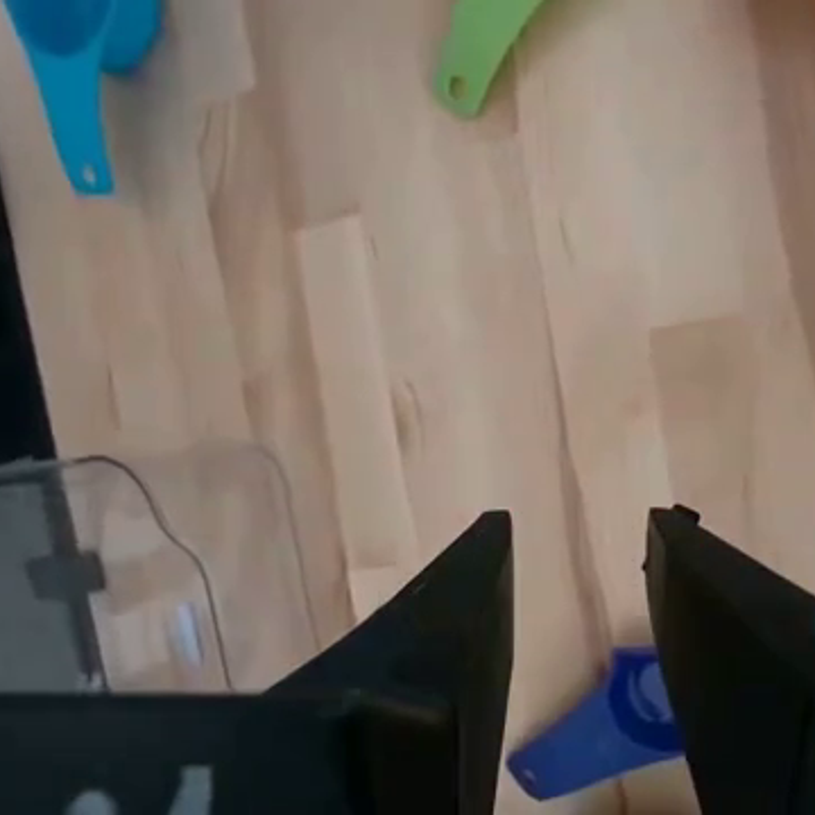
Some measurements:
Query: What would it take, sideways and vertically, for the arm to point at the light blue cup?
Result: Left by 23.3 cm, up by 10.6 cm.
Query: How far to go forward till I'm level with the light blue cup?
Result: About 32.3 cm.
